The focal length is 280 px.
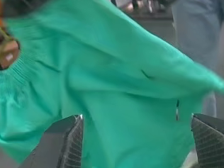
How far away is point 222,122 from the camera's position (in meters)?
0.087

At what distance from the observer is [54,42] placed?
213mm

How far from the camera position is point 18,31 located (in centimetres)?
20.9

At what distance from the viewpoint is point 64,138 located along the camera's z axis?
0.261 feet

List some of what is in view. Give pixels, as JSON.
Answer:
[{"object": "shorts", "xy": [101, 105]}]

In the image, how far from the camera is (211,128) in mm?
85

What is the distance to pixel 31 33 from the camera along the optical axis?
0.209m

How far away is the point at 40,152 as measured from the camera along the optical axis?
0.075 m
